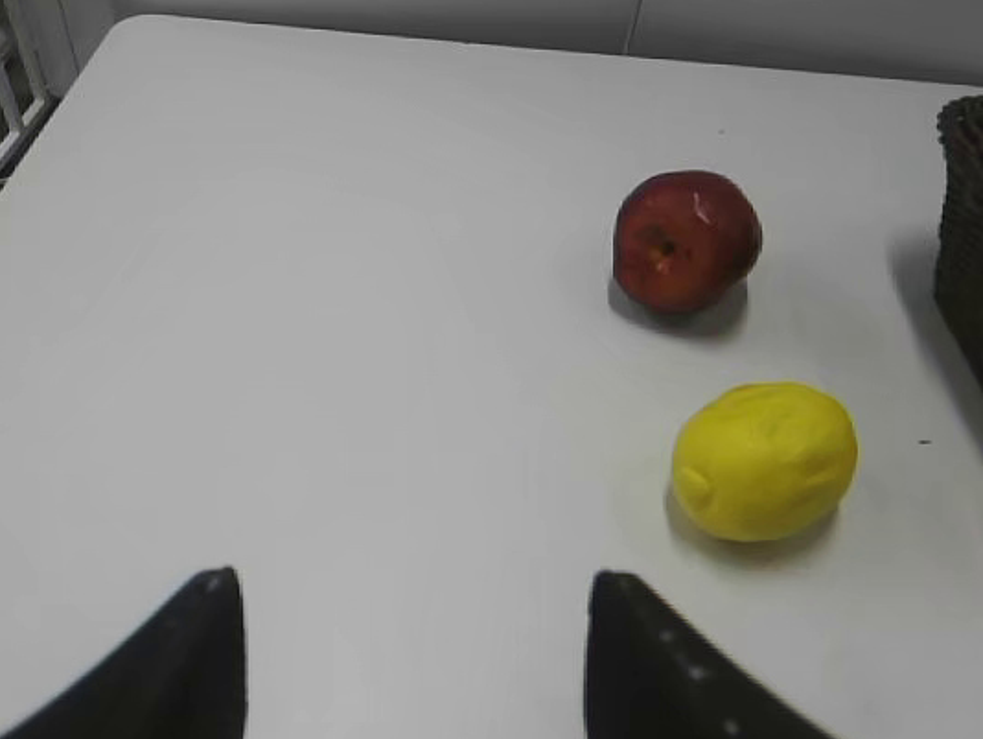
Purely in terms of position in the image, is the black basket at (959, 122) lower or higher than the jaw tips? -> higher
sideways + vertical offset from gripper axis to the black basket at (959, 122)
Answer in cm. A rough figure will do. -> right: 26 cm, up: 4 cm
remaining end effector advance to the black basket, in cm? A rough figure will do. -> 34 cm
